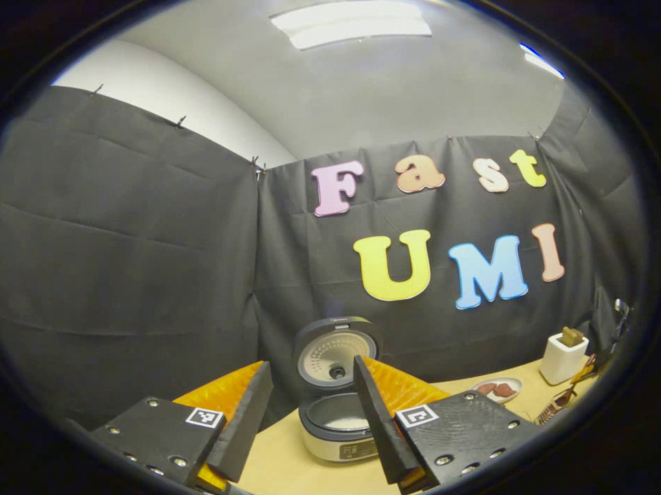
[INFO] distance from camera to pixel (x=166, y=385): 20.3 in
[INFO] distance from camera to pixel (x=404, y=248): 39.2 in
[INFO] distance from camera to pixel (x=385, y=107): 91.5 in
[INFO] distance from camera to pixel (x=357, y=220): 44.3 in
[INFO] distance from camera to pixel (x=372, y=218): 43.5 in
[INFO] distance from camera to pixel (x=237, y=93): 81.4 in
